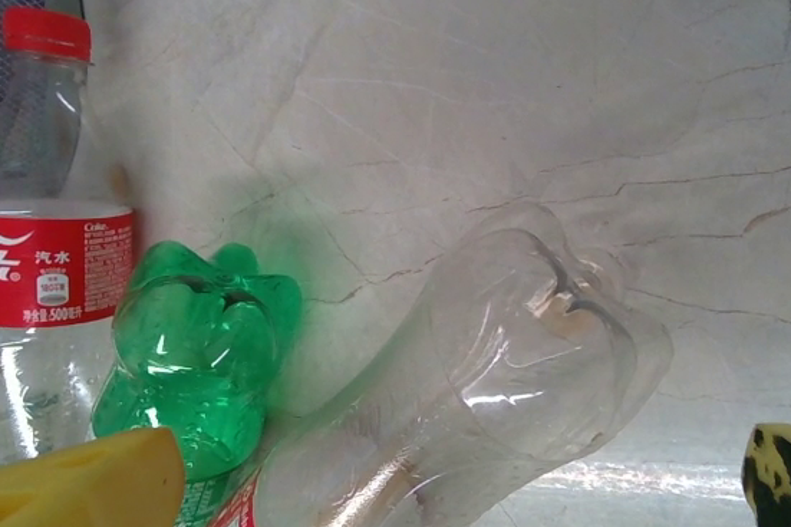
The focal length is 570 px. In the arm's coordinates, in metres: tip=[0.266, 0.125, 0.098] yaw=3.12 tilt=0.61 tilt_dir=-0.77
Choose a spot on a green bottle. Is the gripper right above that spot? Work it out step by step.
Green bottle: at (206, 330)
Going straight down, the gripper lands at: (593, 342)
Gap right in the image ≈ -0.115 m
Gap up in the image ≈ 0.003 m
Image right, in the arm's axes = (cos(yaw), sin(yaw)) = (cos(3.12), sin(3.12)) = (-1.000, 0.022)
Image up, in the arm's axes = (-sin(yaw), cos(yaw)) = (-0.022, -1.000)
Move = gap right × image right + gap up × image up = -0.115 × (-1.000, 0.022) + 0.003 × (-0.022, -1.000) = (0.115, -0.006) m
Goal = tip + move = (0.266, 0.125) + (0.115, -0.006) = (0.381, 0.119) m
Distance to move = √(0.115² + (-0.006)²) = 0.115 m
Lined up (within 0.02 m)? 0.115 ≥ 0.02, so no
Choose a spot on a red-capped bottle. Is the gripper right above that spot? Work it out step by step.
Red-capped bottle: at (65, 216)
Going straight down, the gripper lands at: (593, 342)
Gap right in the image ≈ -0.205 m
Gap up in the image ≈ 0.040 m
Image right, in the arm's axes = (cos(yaw), sin(yaw)) = (cos(3.12), sin(3.12)) = (-1.000, 0.022)
Image up, in the arm's axes = (-sin(yaw), cos(yaw)) = (-0.022, -1.000)
Move = gap right × image right + gap up × image up = -0.205 × (-1.000, 0.022) + 0.040 × (-0.022, -1.000) = (0.204, -0.045) m
Goal = tip + move = (0.266, 0.125) + (0.204, -0.045) = (0.470, 0.080) m
Distance to move = √(0.204² + (-0.045)²) = 0.209 m
Lined up (within 0.02 m)? 0.209 ≥ 0.02, so no
